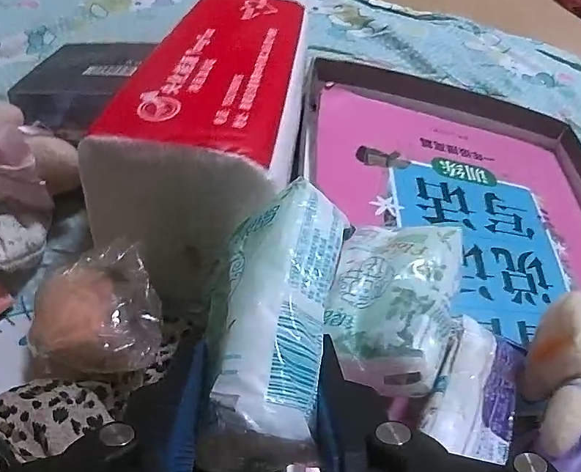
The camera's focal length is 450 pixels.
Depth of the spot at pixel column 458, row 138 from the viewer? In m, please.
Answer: 0.316 meters.
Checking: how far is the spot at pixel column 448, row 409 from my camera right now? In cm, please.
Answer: 14.2 centimeters.
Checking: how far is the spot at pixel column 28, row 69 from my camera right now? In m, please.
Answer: 0.319 meters.
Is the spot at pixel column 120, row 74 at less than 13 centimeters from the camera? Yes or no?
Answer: No.
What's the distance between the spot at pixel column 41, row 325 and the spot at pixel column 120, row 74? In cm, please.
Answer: 13.6 centimeters.
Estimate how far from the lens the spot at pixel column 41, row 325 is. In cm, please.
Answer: 14.6 centimeters.
